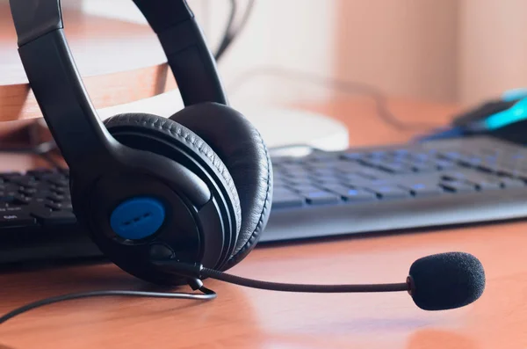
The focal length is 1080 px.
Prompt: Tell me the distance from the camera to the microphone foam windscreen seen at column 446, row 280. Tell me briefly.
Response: Somewhere near 50.3 cm.

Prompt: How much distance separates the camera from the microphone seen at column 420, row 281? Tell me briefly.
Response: 50.9 cm, roughly.

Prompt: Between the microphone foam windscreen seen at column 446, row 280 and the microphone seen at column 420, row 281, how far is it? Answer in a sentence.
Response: I get 1.3 cm.

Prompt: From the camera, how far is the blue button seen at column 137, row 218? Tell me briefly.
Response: Around 52.1 cm.

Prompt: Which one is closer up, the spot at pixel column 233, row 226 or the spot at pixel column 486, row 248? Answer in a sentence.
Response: The spot at pixel column 233, row 226 is nearer the lens.

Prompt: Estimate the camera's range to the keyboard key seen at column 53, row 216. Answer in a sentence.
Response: It's about 59.6 cm away.

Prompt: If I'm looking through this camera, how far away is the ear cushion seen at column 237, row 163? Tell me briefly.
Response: Roughly 56.5 cm from the viewpoint.

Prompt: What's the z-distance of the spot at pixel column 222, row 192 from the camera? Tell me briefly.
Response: Around 52.3 cm.

